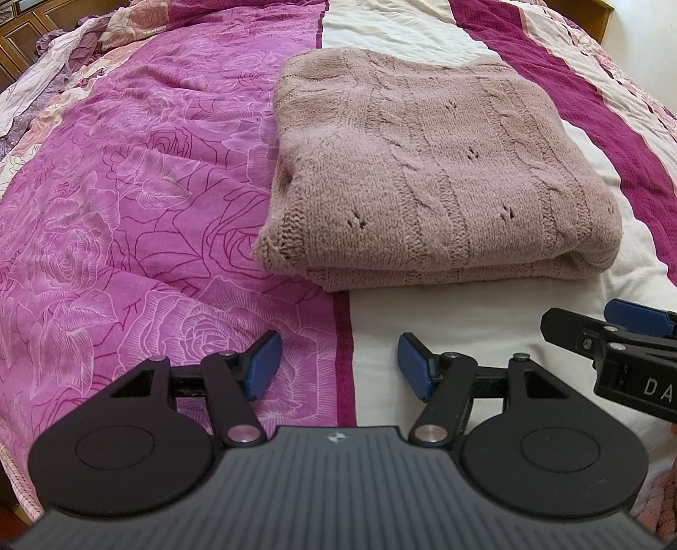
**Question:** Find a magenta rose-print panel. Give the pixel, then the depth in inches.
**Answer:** (127, 191), 7.7 in

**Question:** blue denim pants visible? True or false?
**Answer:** False

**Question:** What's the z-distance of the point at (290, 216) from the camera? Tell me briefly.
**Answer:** The point at (290, 216) sits about 5.0 in away.

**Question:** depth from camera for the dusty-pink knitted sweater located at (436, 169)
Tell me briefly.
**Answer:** Approximately 6.0 in.

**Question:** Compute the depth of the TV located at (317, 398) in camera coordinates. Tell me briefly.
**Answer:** I don't see a TV.

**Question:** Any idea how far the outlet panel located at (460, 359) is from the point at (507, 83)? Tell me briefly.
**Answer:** I can't see the outlet panel here.

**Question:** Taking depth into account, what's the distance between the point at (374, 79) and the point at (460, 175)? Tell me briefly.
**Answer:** Estimated: 4.4 in.

